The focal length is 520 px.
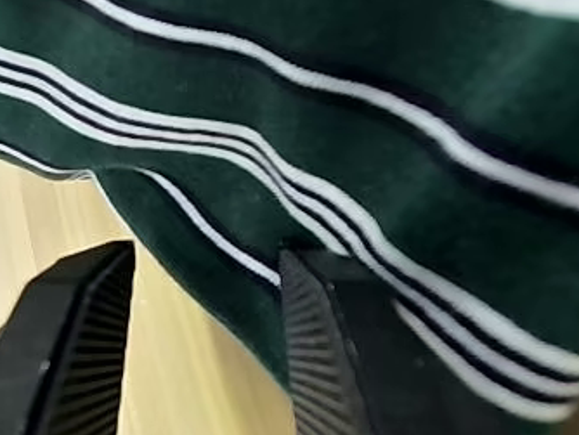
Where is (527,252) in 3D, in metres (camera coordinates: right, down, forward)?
(0.032, 0.005, 0.080)

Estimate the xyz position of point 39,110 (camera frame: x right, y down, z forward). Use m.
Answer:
(-0.056, -0.024, 0.109)

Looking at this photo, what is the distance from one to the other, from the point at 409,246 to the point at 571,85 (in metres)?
0.029

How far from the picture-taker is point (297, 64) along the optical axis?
8.2cm

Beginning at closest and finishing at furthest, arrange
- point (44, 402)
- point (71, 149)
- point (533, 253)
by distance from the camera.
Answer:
1. point (44, 402)
2. point (533, 253)
3. point (71, 149)

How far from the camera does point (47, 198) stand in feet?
0.639

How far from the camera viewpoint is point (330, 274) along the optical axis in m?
0.076

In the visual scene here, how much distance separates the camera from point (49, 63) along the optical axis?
0.100 meters

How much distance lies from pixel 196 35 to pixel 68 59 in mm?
31

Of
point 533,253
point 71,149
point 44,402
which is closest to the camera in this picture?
point 44,402

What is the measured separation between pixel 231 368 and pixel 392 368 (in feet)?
0.253

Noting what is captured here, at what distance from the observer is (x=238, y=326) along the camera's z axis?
119 millimetres

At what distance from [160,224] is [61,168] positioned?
2.9cm

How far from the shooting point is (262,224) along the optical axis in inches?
4.22

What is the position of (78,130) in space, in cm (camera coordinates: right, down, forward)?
(-4.6, -1.9, 10.9)

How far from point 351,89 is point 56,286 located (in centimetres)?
5.2

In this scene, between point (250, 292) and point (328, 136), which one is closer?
point (328, 136)

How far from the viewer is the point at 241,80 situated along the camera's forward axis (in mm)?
88

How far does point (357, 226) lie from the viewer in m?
0.086

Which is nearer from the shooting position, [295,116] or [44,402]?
[44,402]

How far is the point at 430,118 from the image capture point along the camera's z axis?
77 millimetres

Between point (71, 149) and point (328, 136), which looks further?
point (71, 149)
